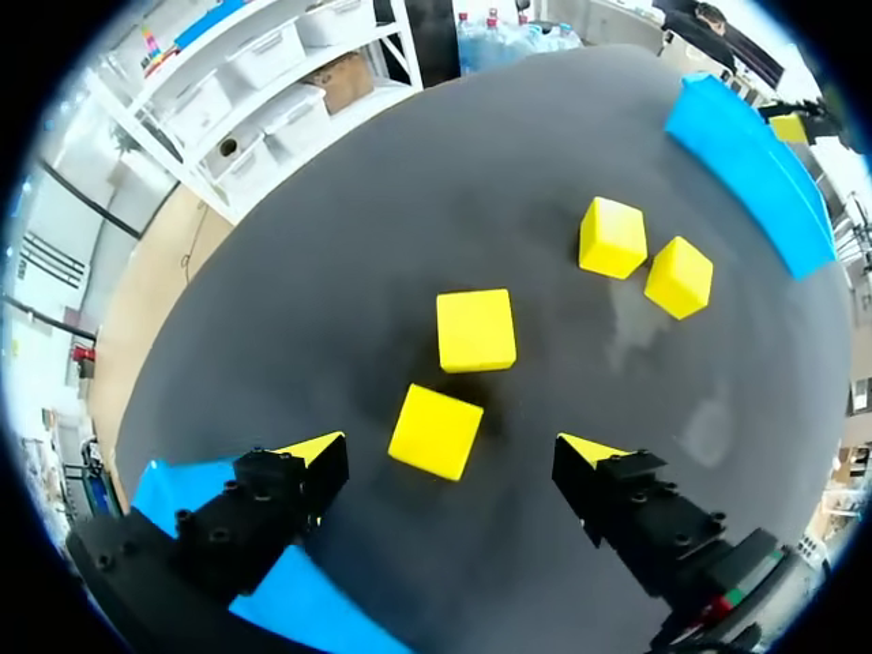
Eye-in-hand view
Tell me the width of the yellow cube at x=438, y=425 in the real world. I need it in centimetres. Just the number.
2.9

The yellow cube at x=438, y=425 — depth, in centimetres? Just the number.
10.6

